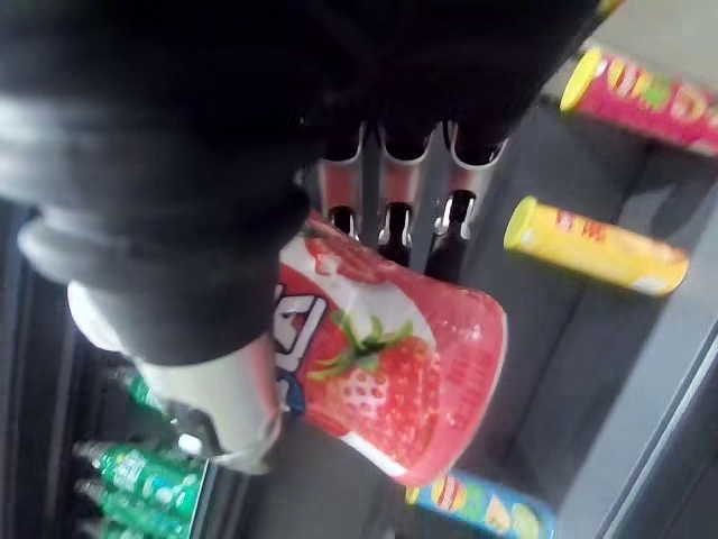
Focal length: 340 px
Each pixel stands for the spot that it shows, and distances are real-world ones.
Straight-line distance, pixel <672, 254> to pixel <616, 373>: 16.6 centimeters.
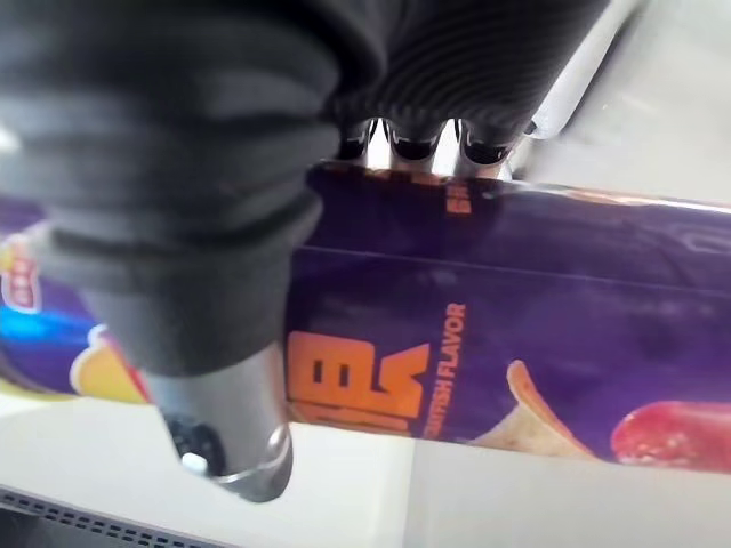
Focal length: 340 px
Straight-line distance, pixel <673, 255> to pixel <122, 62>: 10.2 centimeters.
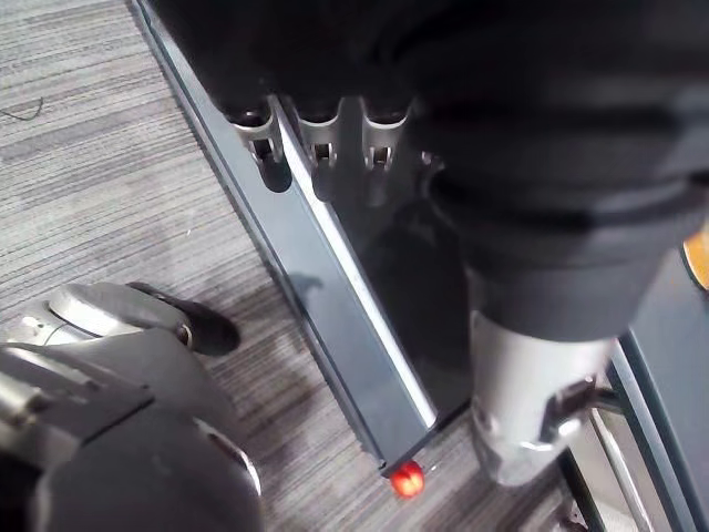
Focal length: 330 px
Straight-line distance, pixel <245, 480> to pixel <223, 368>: 43.0 centimeters.
